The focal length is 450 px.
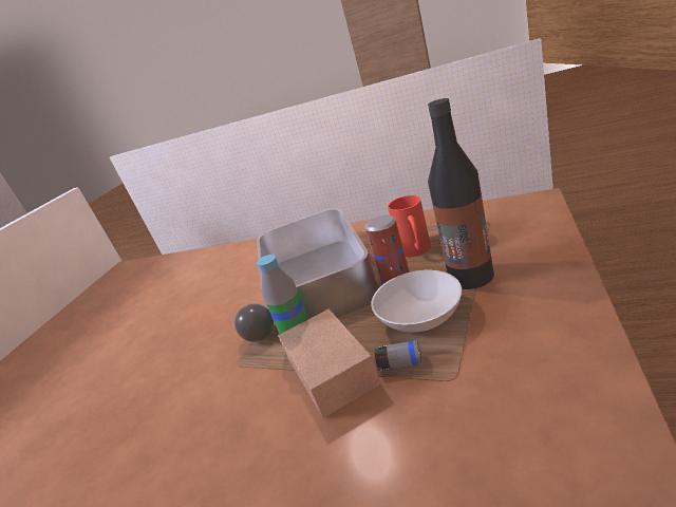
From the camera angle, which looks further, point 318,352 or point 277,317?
point 277,317

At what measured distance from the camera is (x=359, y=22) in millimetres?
2465

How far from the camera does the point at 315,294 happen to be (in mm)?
757

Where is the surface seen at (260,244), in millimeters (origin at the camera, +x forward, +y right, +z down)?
(960, -166, -19)

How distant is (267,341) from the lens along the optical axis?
78.2 cm

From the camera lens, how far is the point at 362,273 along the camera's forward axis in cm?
76.3

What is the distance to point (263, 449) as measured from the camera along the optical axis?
22.83 inches

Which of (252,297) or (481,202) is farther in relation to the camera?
(252,297)

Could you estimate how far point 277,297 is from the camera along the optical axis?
2.225ft

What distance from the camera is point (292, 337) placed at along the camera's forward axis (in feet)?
2.23

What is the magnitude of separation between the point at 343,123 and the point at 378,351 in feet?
2.46

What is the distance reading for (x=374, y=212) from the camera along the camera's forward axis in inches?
51.69

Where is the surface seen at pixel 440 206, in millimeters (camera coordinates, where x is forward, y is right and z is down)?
(688, 157, -72)

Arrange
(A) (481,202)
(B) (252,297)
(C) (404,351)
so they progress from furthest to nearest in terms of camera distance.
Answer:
(B) (252,297)
(A) (481,202)
(C) (404,351)

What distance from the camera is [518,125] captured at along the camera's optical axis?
1.10 m

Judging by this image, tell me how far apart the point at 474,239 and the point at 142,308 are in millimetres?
769

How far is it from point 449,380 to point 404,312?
0.549ft

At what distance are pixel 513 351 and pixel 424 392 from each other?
0.13 metres

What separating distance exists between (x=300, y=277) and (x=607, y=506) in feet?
2.14

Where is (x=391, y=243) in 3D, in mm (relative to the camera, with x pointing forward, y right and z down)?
(745, 88, -17)

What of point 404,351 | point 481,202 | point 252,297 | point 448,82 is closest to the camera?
point 404,351

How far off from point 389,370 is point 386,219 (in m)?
0.25
